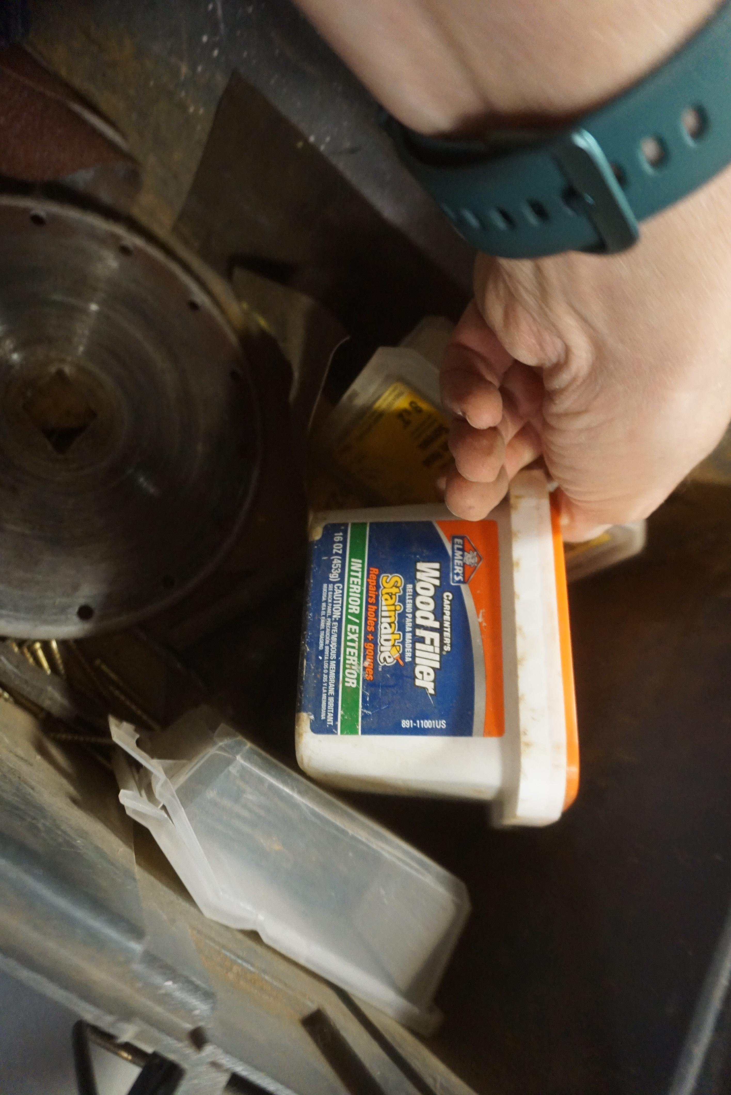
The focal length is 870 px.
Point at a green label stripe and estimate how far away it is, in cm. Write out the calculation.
Location: (354, 630)
Endpoints: (347, 733), (358, 522)
Span in pixels = √((358 − 347)² + (733 − 522)²) = 211 px
True span ≈ 6.4 cm
Distance = focal length × true span ÷ span in pixels = 870 × 6.4 ÷ 211 = 26.4 cm
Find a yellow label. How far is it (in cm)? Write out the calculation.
Location: (397, 448)
Endpoints: (382, 500), (414, 391)
Span in pixels = √((414 − 382)² + (500 − 391)²) = 114 px
True span ≈ 4.2 cm
Distance = focal length × true span ÷ span in pixels = 870 × 4.2 ÷ 114 = 32.1 cm
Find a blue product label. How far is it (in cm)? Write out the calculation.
Location: (396, 631)
Endpoints: (383, 521), (409, 734)
Span in pixels = √((409 − 383)² + (734 − 521)²) = 215 px
True span ≈ 6.4 cm
Distance = focal length × true span ÷ span in pixels = 870 × 6.4 ÷ 215 = 25.9 cm
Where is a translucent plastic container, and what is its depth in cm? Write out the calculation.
Location: (295, 863)
Endpoints: (112, 728), (440, 971)
Span in pixels = √((440 − 112)² + (971 − 728)²) = 408 px
True span ≈ 12.6 cm
Distance = focal length × true span ÷ span in pixels = 870 × 12.6 ÷ 408 = 26.9 cm
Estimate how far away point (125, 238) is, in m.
0.347
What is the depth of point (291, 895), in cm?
26.7
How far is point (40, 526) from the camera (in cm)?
32.3
